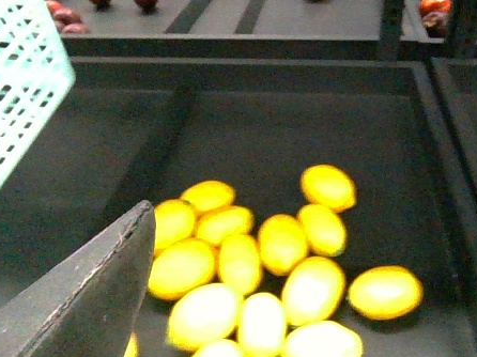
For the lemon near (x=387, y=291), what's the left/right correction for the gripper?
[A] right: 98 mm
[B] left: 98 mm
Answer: [A]
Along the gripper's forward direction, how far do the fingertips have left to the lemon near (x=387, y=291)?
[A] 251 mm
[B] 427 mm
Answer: [A]
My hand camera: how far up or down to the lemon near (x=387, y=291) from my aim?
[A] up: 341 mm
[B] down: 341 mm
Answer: [B]
